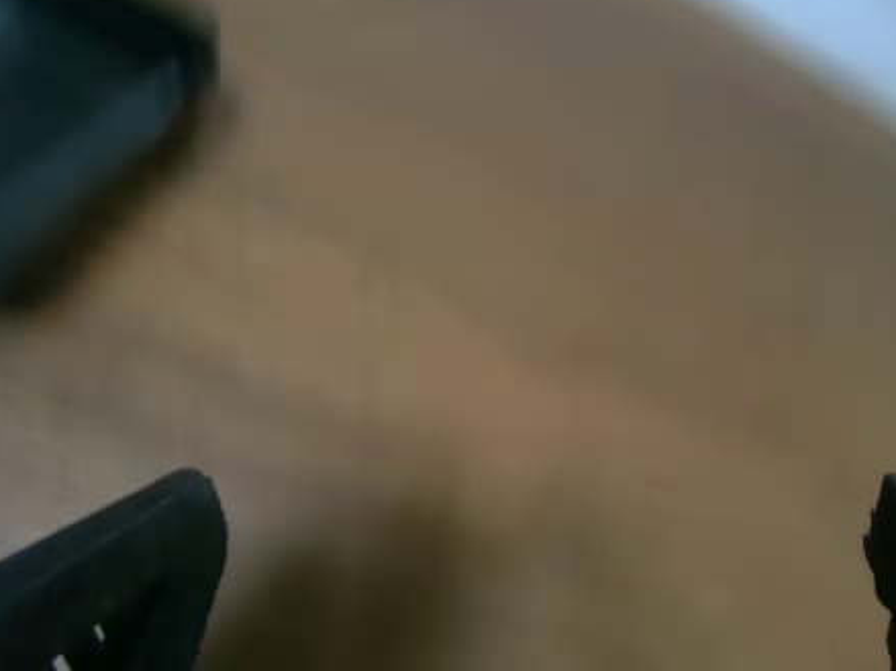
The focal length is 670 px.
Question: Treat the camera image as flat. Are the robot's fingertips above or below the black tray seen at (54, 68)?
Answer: Below

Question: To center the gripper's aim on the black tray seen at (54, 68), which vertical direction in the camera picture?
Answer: Up

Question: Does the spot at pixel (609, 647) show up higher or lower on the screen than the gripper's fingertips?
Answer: Lower

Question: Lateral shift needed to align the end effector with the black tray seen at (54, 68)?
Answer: 7.0 inches to the left

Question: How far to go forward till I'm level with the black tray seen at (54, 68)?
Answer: 6.8 inches

